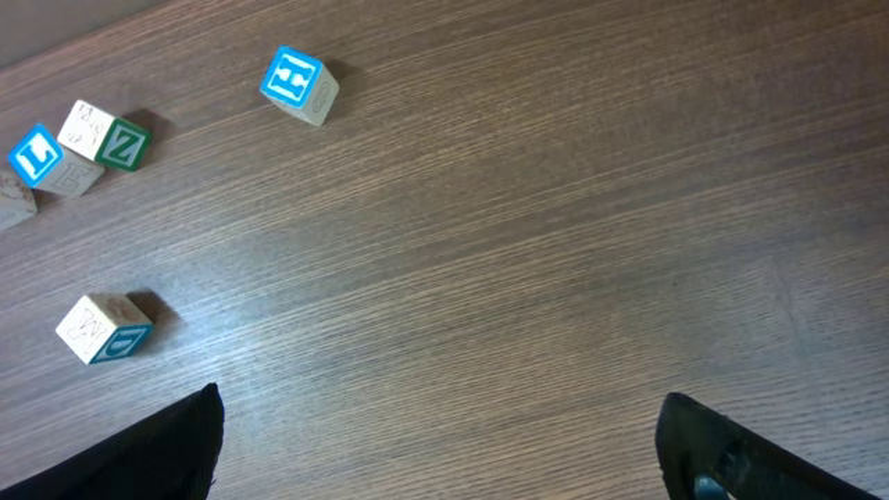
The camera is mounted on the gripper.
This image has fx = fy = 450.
**Question:** How far does the blue-faced cube sit to either side of the jaws?
**Answer:** left: 8.5 centimetres

**Question:** Moving forward 8 centimetres along where it's aimed, does the hand stay short of the blue-faced cube? Yes or no?
**Answer:** yes

**Question:** For the gripper to line up with the blue-faced cube, what vertical move in the gripper's own frame is needed?
**Answer:** up: 5.0 centimetres

